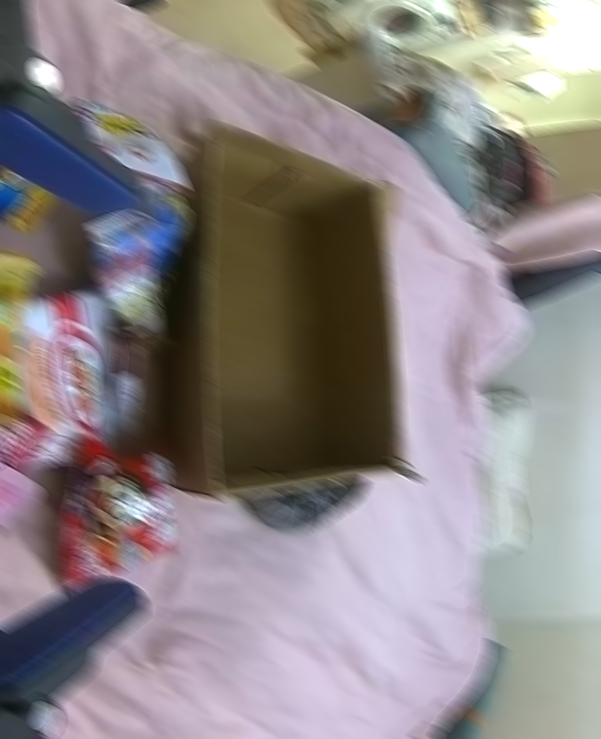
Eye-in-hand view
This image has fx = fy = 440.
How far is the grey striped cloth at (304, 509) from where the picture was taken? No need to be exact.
45 centimeters
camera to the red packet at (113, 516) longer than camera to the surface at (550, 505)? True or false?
False
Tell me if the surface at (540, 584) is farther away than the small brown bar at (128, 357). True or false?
True
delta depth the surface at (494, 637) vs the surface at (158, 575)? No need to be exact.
114 centimeters
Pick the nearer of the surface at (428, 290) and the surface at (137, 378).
The surface at (137, 378)
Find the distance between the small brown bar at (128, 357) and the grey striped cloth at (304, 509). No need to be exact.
26 centimeters
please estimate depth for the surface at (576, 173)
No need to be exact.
132 centimeters
